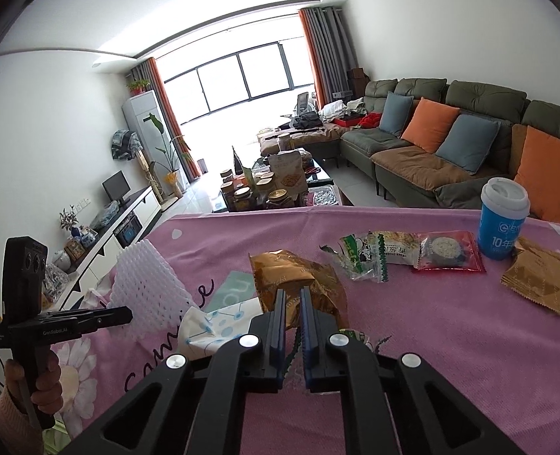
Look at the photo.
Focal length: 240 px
Seen from the camera, point (183, 292) lies at a depth of 23 cm.
The depth of point (186, 135) is 420 cm.
Relative to the camera, point (438, 269) sits at a depth of 19 cm.
Looking through the camera, point (280, 332) is about 9 cm away.
The camera sees point (143, 233) at a depth of 223 cm.
Comparing how far point (413, 92) and point (285, 111) are from the camera, the nearer is point (413, 92).
Going straight from point (143, 233) to point (280, 332) covers 261 cm.
